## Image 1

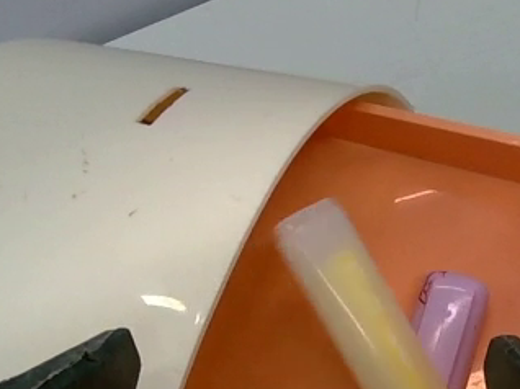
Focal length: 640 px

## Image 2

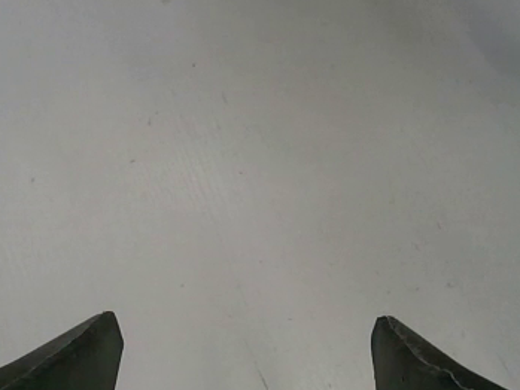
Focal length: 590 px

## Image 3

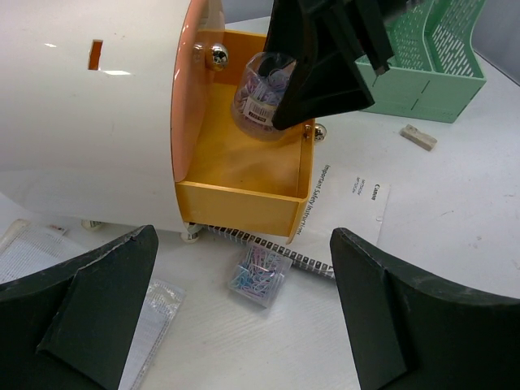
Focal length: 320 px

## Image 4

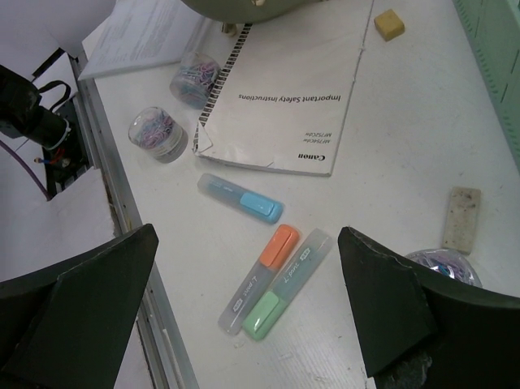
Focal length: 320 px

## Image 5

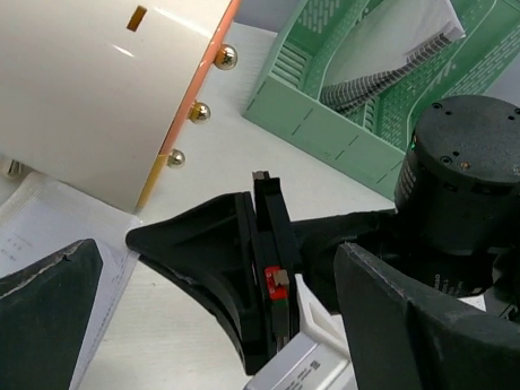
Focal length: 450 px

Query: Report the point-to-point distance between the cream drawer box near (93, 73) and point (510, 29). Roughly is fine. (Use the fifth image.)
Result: roughly 28 inches
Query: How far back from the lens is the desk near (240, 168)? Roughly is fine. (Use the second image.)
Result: roughly 15 inches
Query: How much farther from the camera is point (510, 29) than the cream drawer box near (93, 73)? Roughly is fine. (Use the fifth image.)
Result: roughly 17 inches
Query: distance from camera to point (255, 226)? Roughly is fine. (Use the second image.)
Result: roughly 14 inches
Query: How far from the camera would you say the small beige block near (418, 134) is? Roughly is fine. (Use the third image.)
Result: roughly 20 inches
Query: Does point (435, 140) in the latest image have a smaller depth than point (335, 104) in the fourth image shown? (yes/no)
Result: yes
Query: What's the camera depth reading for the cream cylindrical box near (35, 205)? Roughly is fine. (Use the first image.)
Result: roughly 8 inches
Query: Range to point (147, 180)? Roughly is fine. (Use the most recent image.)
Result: roughly 14 inches
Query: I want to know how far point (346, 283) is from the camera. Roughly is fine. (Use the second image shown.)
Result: roughly 14 inches
